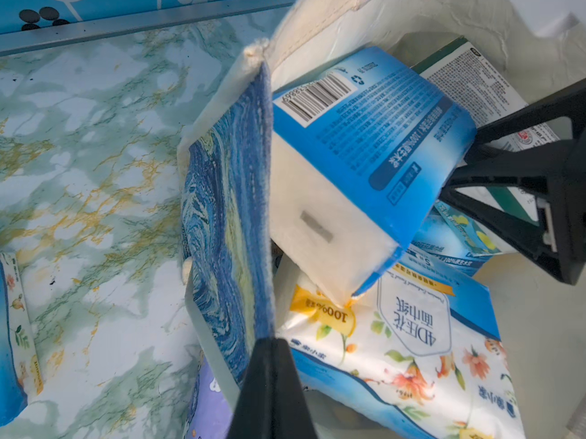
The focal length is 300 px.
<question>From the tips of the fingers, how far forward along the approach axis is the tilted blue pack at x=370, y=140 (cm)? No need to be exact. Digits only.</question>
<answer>8</answer>
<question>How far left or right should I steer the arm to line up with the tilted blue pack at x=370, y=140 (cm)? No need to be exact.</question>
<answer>right 5</answer>
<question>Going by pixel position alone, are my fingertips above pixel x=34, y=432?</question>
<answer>yes</answer>
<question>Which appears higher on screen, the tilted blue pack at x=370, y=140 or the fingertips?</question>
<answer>the tilted blue pack at x=370, y=140</answer>
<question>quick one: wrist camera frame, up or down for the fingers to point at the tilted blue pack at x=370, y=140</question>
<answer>up</answer>
